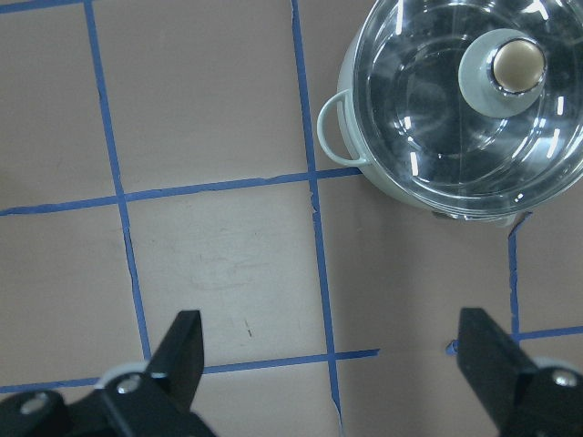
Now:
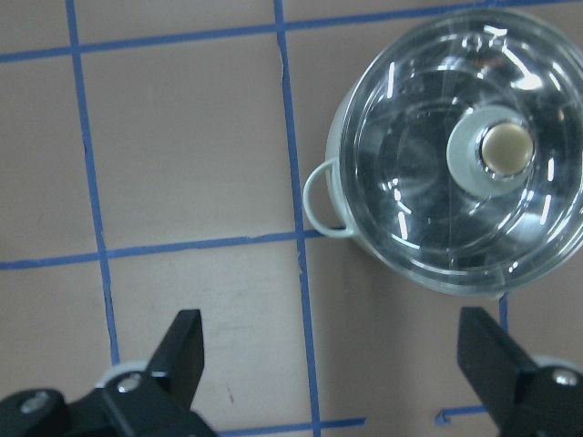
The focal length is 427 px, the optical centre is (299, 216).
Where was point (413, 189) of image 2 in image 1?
[423, 127]
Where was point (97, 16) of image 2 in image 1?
out of view
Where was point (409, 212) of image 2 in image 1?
[420, 149]
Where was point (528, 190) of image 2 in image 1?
[540, 118]
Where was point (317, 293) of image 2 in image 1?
[330, 231]
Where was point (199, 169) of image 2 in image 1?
[213, 111]
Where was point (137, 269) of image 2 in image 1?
[155, 211]
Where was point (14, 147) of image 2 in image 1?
[30, 93]
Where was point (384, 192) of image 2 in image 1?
[396, 129]
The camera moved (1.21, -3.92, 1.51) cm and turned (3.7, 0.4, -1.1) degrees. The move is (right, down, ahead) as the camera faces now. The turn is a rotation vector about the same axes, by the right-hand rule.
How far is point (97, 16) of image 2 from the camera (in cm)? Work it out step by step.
Same point in image 1: out of view, so can't triangulate
Depth ≈ 48.9 cm
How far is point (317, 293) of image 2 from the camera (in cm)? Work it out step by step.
Same point in image 1: (330, 231)
Lens distortion: small
Corrected for the turn = (330, 231) rotated by (-3.7, -0.4, 1.1) degrees = (327, 259)
Shift in y = 259 − 293 = -34 px
Pixels from centre = 259 − 216 = 43 px
Depth = (focal length × move down − pixels from centre × move ahead) / shift = (427 × (-3.92) − 43 × 1.51) / (-34) = (-1673.84 − 64.93) / (-34) = -1738.77 / (-34) = 51.1 cm
